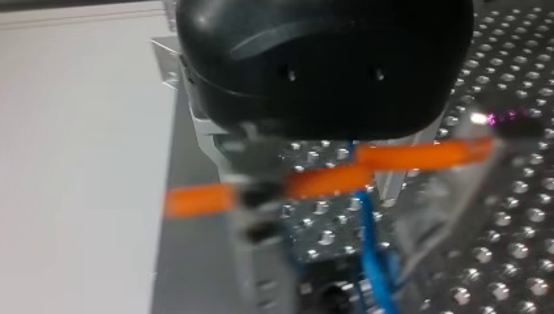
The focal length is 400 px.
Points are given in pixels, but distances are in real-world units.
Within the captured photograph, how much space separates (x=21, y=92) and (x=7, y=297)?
7.97 inches

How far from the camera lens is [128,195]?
27.7 cm

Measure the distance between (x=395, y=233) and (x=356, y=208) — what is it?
1.01 inches

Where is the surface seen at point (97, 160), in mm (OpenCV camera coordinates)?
(-137, -7, 297)

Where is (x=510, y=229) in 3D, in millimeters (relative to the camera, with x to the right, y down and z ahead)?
(127, 33, 221)

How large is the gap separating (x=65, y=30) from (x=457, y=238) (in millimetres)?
429

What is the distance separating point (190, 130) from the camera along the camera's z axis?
0.908 ft

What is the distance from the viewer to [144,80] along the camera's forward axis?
14.27 inches

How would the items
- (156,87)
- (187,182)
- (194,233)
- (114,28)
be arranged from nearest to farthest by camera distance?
(194,233) < (187,182) < (156,87) < (114,28)

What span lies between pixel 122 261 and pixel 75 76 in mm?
207

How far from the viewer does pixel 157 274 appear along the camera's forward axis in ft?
0.685

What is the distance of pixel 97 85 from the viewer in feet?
1.167

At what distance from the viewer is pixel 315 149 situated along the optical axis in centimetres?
26.2

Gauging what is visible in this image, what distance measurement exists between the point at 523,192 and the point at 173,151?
0.219 meters

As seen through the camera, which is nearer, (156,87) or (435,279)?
(435,279)

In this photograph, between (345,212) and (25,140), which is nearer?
(345,212)

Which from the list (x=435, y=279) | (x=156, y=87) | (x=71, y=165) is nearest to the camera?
(x=435, y=279)

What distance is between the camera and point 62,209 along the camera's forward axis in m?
0.273

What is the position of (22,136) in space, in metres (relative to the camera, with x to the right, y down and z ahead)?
(-0.207, -0.026, 0.319)

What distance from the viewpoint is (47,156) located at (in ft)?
0.993

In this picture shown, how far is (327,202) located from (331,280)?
0.049 m

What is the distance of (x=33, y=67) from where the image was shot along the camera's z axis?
0.382 meters

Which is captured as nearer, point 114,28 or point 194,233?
point 194,233
